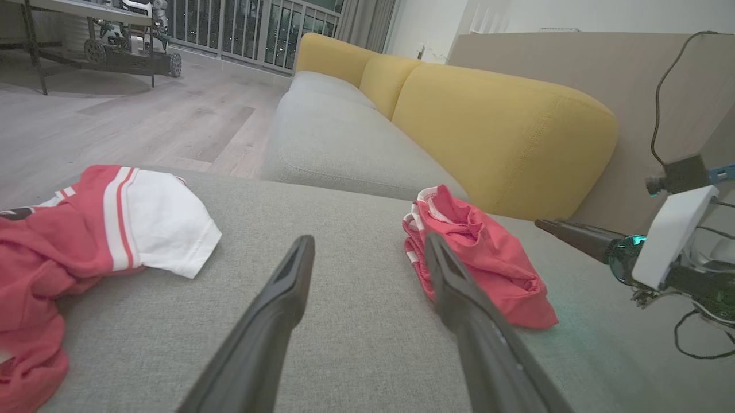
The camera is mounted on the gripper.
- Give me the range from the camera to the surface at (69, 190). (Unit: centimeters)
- approx. 29.8 cm
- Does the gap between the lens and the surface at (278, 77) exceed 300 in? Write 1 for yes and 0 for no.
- 0
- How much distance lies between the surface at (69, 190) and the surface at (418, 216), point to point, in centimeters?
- approx. 39.1 cm
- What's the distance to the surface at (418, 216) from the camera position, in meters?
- approx. 0.321 m
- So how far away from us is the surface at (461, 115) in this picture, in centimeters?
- approx. 97.4 cm
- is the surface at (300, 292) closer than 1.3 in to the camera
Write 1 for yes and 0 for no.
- 0
